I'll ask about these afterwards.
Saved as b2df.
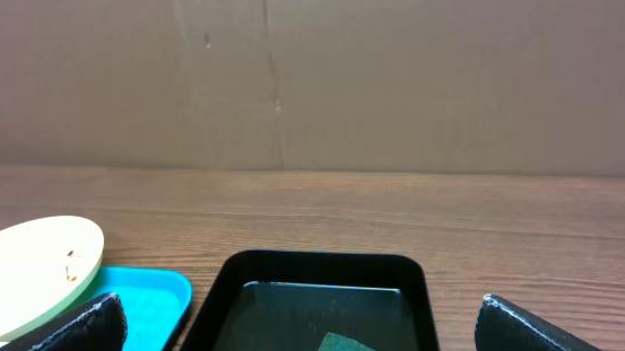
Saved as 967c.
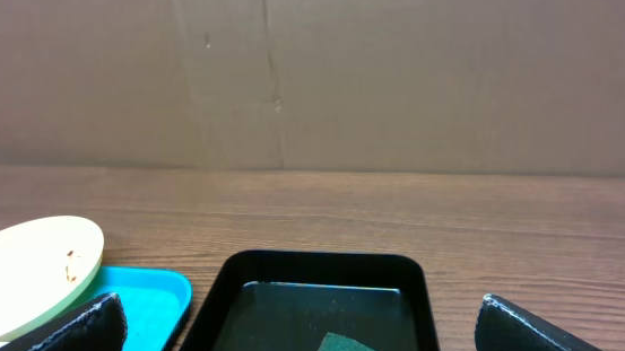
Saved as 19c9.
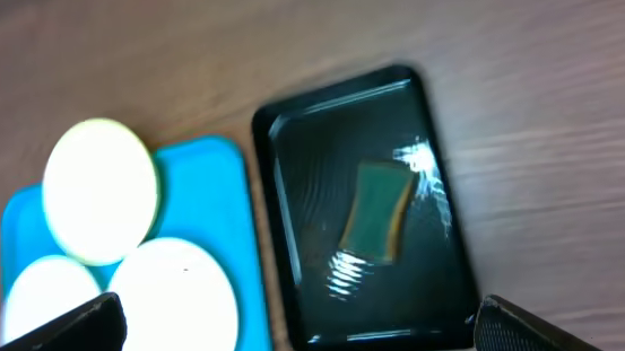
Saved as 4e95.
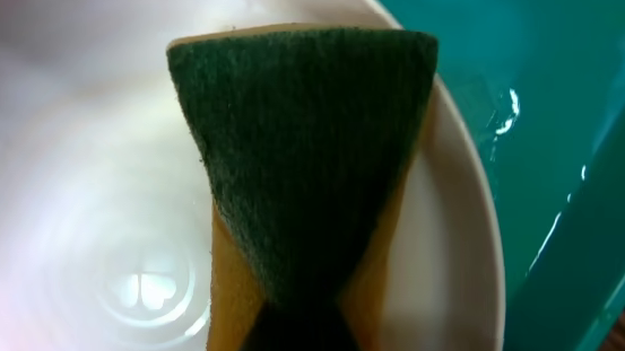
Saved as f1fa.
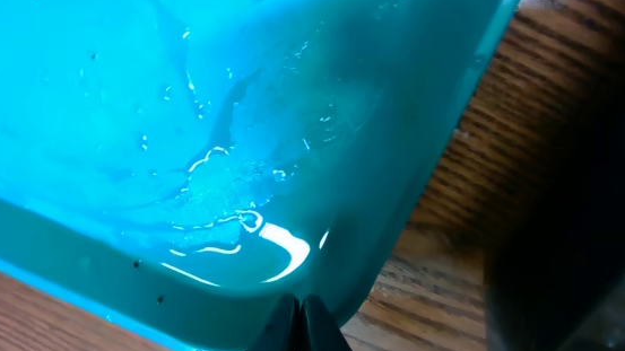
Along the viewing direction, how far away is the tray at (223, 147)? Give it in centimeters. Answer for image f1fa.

10 centimeters

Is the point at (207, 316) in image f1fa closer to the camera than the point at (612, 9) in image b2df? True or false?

True

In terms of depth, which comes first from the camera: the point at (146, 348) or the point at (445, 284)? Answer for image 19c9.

The point at (445, 284)

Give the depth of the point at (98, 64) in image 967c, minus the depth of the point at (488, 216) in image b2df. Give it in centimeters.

15 centimeters

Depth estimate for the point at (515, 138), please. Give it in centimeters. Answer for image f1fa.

9 centimeters

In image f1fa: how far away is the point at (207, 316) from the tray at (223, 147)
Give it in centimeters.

5 centimeters

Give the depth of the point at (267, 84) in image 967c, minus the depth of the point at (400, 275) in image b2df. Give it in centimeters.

24 centimeters

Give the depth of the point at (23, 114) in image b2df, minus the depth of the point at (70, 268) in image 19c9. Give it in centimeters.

24 centimeters

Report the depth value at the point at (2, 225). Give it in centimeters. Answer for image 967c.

53 centimeters

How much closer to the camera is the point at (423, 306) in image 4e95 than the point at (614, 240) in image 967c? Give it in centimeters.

32 centimeters

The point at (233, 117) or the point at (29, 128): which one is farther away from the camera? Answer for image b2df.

The point at (29, 128)

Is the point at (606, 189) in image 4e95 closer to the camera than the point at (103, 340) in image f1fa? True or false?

True

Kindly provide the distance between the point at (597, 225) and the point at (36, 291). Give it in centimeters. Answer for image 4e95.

16 centimeters

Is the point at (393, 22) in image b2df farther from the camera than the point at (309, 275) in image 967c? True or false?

True

